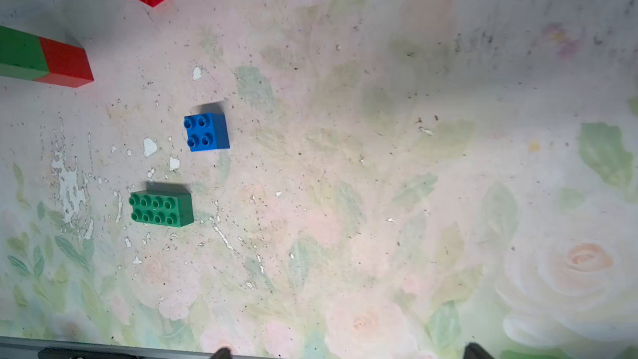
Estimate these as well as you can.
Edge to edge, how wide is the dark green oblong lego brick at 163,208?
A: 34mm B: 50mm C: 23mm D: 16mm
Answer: A: 34mm
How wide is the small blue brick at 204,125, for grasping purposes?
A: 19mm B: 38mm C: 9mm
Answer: B: 38mm
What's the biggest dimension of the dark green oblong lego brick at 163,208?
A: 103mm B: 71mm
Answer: B: 71mm
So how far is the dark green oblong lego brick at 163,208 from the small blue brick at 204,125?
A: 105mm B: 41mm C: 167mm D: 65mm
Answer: A: 105mm
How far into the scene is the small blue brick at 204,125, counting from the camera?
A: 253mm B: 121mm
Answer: A: 253mm
